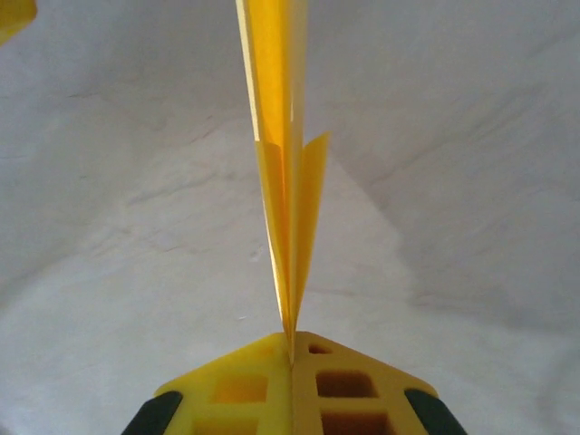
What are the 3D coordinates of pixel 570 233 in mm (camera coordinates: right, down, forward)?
(123, 6, 153)

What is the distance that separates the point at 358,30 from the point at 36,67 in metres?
0.242

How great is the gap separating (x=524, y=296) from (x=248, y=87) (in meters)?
0.177

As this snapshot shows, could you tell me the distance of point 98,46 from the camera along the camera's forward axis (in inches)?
9.92

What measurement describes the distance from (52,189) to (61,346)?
0.107m

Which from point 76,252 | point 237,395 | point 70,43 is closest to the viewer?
point 237,395

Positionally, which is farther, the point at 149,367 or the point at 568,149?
the point at 149,367

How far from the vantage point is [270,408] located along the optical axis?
0.194 feet

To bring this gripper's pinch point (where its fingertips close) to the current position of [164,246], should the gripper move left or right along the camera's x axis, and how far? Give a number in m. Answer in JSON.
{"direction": "left", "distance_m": 0.075}

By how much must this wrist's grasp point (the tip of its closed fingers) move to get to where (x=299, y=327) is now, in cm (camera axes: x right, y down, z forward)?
(0.6, 2.1, 9.1)

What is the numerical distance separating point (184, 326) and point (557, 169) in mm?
203

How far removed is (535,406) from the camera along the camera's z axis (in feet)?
0.489

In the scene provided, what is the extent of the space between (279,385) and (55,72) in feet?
0.968

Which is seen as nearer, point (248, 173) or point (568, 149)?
point (568, 149)

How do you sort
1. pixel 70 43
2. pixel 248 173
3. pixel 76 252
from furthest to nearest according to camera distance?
pixel 70 43 > pixel 76 252 > pixel 248 173

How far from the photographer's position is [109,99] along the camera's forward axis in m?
0.243

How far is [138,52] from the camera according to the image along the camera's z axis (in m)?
0.240

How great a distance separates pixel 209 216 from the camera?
0.208m

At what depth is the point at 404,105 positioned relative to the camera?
18.1 cm

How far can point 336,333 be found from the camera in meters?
0.178

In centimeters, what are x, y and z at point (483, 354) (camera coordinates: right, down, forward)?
(8.8, 6.1, 15.7)

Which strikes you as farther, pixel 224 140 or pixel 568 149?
pixel 224 140

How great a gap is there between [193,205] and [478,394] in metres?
0.173

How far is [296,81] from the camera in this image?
0.200 metres

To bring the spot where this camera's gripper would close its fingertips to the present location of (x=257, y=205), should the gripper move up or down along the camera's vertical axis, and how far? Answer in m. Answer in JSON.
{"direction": "up", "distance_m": 0.043}

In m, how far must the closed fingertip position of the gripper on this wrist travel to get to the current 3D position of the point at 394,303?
0.094

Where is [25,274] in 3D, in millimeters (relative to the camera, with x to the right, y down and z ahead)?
(-182, 39, 247)
